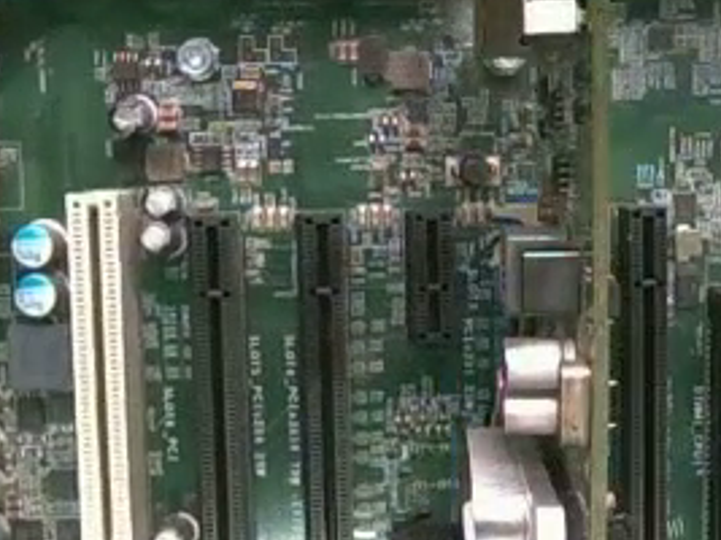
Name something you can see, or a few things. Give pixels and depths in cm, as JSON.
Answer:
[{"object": "gpu", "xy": [541, 379], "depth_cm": 13.5}, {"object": "green motherboard", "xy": [314, 114], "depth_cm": 20.5}]

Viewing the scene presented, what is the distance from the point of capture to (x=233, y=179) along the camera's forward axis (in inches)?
8.13

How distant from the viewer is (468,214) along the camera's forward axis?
0.206 meters

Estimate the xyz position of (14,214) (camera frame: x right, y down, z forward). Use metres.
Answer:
(-0.065, -0.011, 0.208)

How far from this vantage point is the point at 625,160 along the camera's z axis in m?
0.204

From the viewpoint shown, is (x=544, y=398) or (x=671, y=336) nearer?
(x=544, y=398)

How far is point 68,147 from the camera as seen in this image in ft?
0.678

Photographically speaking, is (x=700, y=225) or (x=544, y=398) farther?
(x=700, y=225)

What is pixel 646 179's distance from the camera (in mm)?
204

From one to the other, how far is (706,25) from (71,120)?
0.124 meters

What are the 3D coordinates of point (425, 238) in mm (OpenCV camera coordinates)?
(12, -6, 197)

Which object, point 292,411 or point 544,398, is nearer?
point 544,398

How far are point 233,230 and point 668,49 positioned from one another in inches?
3.56

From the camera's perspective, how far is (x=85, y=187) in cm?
20.8

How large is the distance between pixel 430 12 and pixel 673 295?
0.240ft

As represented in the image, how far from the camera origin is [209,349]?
0.209 m

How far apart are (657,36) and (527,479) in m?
0.104

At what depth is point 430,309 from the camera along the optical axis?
200 millimetres
